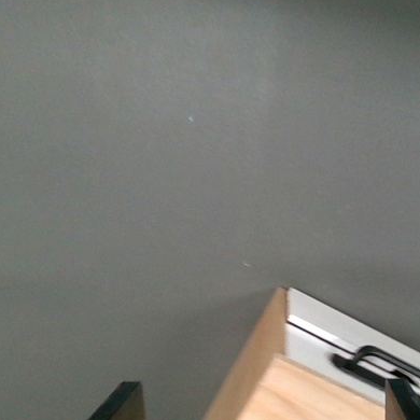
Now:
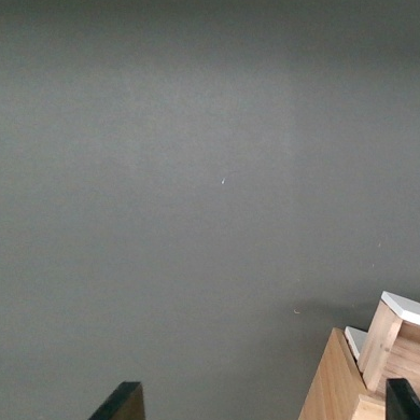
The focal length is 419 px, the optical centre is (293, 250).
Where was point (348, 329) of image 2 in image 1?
[291, 291]
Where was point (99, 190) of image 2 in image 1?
[60, 103]
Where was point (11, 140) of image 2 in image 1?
out of view
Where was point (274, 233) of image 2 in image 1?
[235, 180]
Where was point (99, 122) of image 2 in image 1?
[68, 29]
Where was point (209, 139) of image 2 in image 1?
[182, 70]
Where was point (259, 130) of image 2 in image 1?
[235, 70]
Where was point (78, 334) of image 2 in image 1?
[21, 248]
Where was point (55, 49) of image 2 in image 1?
out of view
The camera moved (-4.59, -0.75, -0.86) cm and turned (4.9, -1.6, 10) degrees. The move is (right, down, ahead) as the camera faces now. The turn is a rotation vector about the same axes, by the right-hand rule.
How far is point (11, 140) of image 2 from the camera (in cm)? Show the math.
Same point in image 1: out of view, so can't triangulate
Depth ≈ 53.4 cm
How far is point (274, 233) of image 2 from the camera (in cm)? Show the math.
Same point in image 1: (235, 180)
Lens distortion: small
Without the rotation = (235, 180) rotated by (-4.9, 1.6, -10) degrees = (239, 226)
Parallax in x = 239 − 274 = -35 px
Pixels from centre = 239 − 293 = -54 px
Depth = (focal length × move right − pixels from centre × move ahead) / parallax = (419 × (-4.59) − (-54) × (-0.86)) / (-35) = (-1923.21 − 46.44) / (-35) = -1969.65 / (-35) = 56.3 cm
